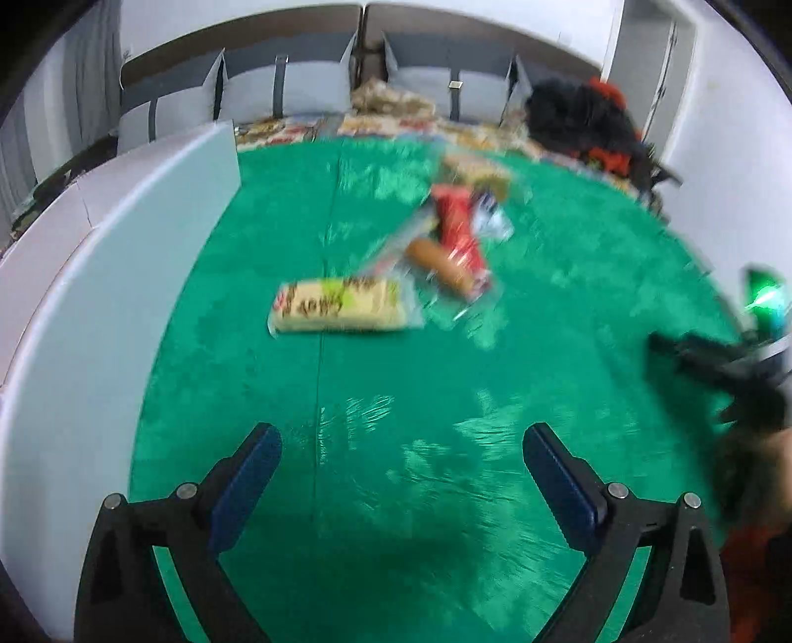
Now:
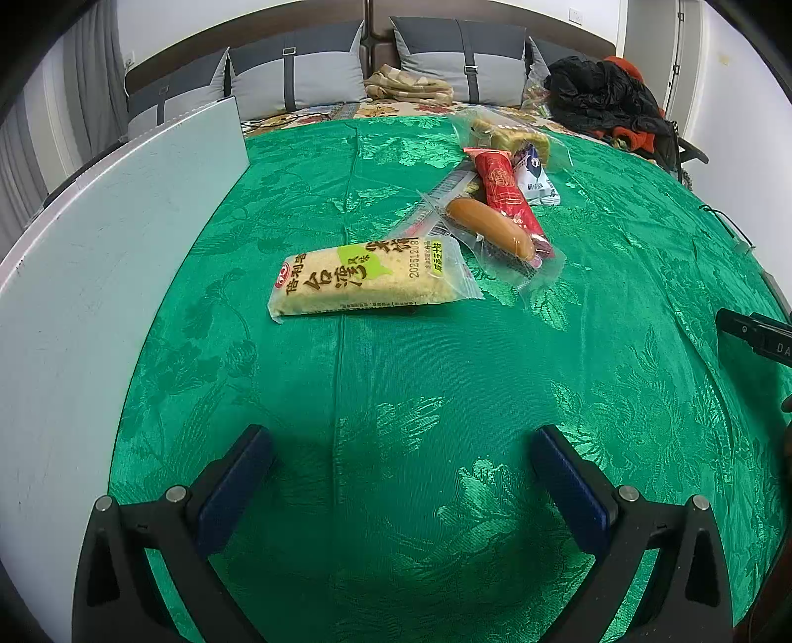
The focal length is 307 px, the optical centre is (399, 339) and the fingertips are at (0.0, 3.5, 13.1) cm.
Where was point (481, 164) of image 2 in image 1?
[441, 207]
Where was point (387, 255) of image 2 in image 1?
[357, 291]
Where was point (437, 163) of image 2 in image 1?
[407, 196]
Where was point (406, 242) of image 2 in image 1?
[372, 280]
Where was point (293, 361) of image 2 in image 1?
[286, 367]
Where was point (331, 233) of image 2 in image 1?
[314, 262]
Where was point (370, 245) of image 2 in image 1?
[346, 280]
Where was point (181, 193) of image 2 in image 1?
[186, 217]
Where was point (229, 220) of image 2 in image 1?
[226, 241]
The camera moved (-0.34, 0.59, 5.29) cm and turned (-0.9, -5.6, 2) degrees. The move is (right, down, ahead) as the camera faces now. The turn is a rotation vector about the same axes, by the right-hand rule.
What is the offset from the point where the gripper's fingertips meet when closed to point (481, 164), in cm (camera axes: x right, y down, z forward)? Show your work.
Same point in image 1: (441, 207)
Lens distortion: too large to triangulate
Estimated depth ~ 21.2 cm
Right of the camera ~ 6.6 cm
Down from the camera ~ -14.1 cm
From the fingertips = (right, down, depth) - fingertips = (6.6, -14.1, 21.2) - (0.0, 3.5, 13.1) = (6.6, -17.6, 8.1) cm
Would closing now pinch that exact spot? no
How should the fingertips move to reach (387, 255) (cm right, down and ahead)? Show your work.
Same point in image 1: (357, 291)
Lens distortion: small
With the camera's turn undone = (357, 291) rotated by (0.9, 5.6, -2) degrees = (385, 287)
Shift in y = 287 - 255 = 32 px
Pixels from centre = 287 - 339 = -52 px
Depth = (focal length * move down - pixels from centre * move ahead) / shift = (307 * 0.59 - (-52) * 5.29) / 32 = (181.13 - (-275.08)) / 32 = 456.21 / 32 = 14.3 cm
Right of the camera = (x - centre x) * depth / focal length = (387 - 399) * 14.3 / 307 = -0.6 cm
Down from the camera = (y - centre y) * depth / focal length = (255 - 339) * 14.3 / 307 = -3.9 cm
From the fingertips = (right, down, depth) - fingertips = (-0.6, -3.9, 14.3) - (0.0, 3.5, 13.1) = (-0.6, -7.4, 1.2) cm
Would closing now pinch that exact spot? no
